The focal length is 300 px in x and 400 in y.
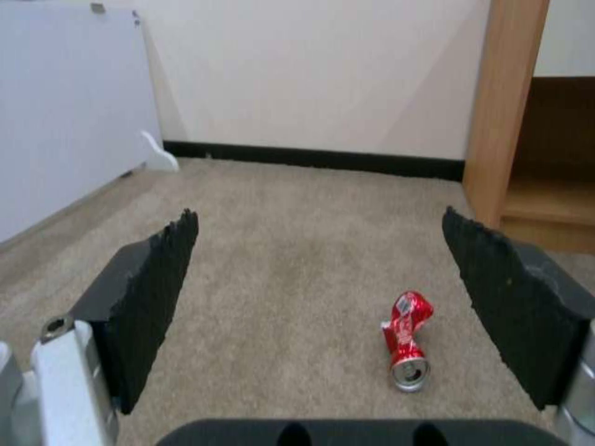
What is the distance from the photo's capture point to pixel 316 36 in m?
0.939

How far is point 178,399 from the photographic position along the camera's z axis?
0.431 meters

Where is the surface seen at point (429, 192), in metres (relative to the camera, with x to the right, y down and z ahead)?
(0.394, -0.070, 0.904)

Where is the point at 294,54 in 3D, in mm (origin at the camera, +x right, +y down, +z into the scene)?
(-14, -412, 977)

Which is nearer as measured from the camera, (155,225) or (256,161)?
(155,225)

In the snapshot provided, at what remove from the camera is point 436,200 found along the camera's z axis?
868mm

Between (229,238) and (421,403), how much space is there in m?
0.506

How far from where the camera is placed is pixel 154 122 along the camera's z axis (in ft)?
3.853

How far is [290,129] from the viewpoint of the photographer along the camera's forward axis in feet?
3.511

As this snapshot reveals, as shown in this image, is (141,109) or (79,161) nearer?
(79,161)

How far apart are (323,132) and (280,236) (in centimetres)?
41.1

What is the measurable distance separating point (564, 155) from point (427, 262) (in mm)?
548

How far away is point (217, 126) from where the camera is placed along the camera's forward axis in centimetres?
114.7

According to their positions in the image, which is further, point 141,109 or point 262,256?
point 141,109

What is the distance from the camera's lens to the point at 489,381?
1.434 feet

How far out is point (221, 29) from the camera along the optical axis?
1.014m

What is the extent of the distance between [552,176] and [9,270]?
1.321m

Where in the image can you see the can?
(406,341)
